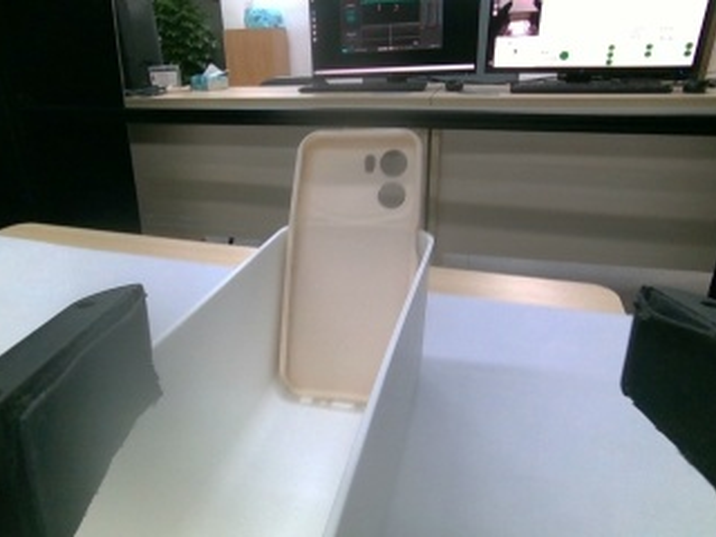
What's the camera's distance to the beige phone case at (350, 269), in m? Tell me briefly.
Around 0.31 m.

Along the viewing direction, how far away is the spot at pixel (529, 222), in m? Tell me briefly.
About 1.50 m.

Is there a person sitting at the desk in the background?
No, nobody is there.

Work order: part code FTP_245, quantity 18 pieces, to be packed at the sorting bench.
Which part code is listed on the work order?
FTP_245

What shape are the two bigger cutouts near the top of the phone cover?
Round

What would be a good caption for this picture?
A robot gripper's view of an office table, with an item standing in an open container and monitors behind.

